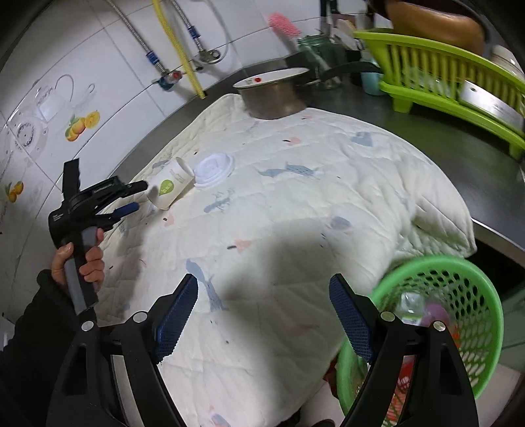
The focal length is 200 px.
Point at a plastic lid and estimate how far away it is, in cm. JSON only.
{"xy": [217, 166], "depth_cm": 36.0}
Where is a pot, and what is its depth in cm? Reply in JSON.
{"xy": [278, 94], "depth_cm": 36.2}
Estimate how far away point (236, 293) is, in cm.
21.5
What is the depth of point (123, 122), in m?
0.362
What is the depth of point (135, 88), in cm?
34.0
